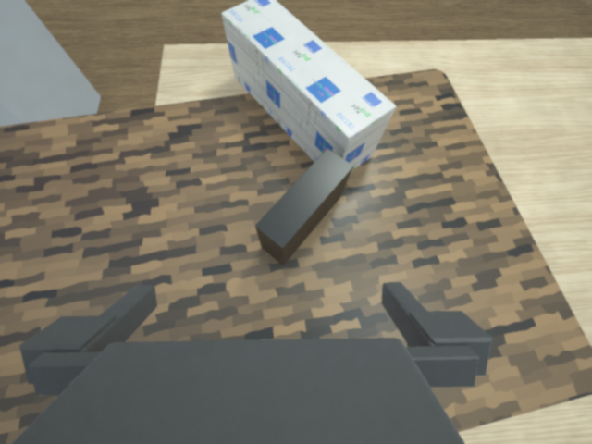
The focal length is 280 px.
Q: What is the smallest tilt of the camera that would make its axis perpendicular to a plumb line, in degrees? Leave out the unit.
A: 69
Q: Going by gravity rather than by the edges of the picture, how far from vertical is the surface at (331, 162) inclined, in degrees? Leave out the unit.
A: 90
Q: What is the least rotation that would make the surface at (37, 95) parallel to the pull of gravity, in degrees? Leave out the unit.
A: 0
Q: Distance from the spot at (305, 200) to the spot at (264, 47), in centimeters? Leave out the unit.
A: 18
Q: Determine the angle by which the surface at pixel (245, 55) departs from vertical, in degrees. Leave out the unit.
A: 0
